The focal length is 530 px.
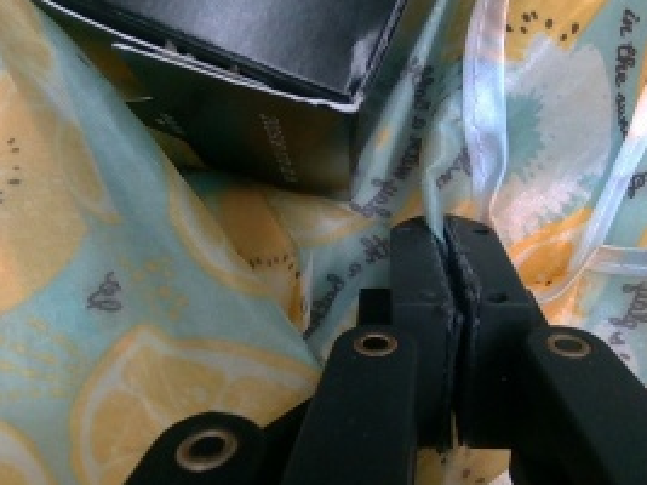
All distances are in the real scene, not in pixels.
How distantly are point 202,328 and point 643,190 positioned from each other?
0.315 feet

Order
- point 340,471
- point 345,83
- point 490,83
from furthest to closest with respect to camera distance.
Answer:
point 490,83, point 345,83, point 340,471

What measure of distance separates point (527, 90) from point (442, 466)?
6.9 centimetres

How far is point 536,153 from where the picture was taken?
0.094m

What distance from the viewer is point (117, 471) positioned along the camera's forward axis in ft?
0.339

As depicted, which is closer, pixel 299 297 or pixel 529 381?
pixel 529 381

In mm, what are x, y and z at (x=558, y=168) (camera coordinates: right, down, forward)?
(47, -15, 100)

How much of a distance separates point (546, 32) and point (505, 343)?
0.194 ft

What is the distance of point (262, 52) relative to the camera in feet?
0.250

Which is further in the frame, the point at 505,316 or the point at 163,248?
the point at 163,248

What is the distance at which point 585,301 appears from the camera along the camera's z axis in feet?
0.355

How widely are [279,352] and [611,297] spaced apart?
2.91 inches

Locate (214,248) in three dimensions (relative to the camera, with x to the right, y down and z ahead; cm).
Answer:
(-1.9, 0.1, 9.6)

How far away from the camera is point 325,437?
0.057 m

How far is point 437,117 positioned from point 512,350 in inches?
1.59

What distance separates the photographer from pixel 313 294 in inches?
3.93

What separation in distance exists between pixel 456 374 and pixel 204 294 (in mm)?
49

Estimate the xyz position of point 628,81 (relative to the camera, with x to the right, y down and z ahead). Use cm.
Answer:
(6.1, -3.2, 9.8)

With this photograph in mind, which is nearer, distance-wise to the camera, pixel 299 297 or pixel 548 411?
pixel 548 411

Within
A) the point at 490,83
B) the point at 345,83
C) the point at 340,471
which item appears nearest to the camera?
the point at 340,471

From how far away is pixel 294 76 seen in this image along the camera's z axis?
7.6 centimetres

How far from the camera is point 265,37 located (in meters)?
0.076

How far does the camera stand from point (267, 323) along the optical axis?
0.289 feet
